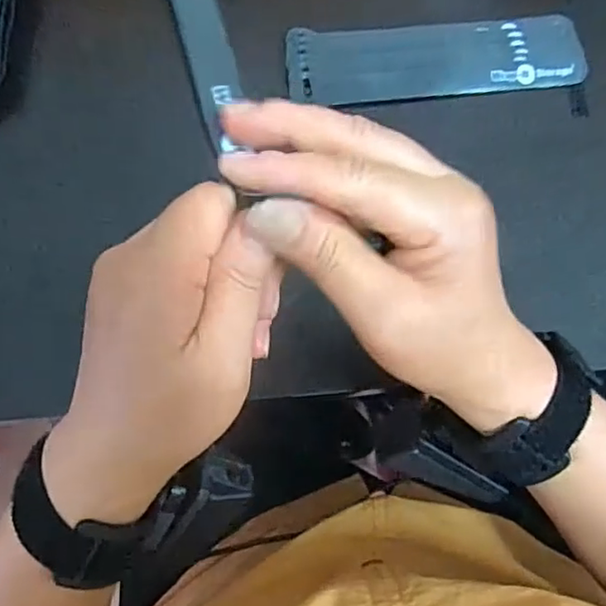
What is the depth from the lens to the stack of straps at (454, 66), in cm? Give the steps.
Edge pixels: (286, 72), (586, 57)
Actual size across the line of sight ≈ 20.9 cm
Size in the image = sqrt((586 - 286)^2 + (72 - 57)^2) = 300 px
Focal length ≈ 610 px
Distance from the camera = focal length * actual size / size in the image = 610 * 20.9 / 300 = 42.5 cm
